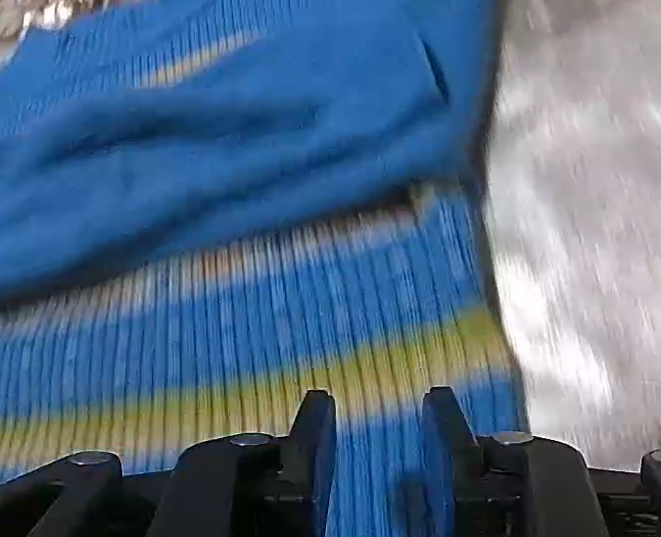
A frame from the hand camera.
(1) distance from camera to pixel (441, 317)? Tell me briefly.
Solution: The photo places pixel (441, 317) at a depth of 8.4 inches.
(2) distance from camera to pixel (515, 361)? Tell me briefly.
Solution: The photo places pixel (515, 361) at a depth of 8.0 inches.
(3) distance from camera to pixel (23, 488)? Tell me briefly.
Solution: The photo places pixel (23, 488) at a depth of 3.2 inches.
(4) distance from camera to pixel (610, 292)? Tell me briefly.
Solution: The photo places pixel (610, 292) at a depth of 8.1 inches.
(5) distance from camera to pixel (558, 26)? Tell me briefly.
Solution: The photo places pixel (558, 26) at a depth of 10.3 inches.
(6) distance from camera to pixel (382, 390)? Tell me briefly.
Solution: The photo places pixel (382, 390) at a depth of 8.3 inches.
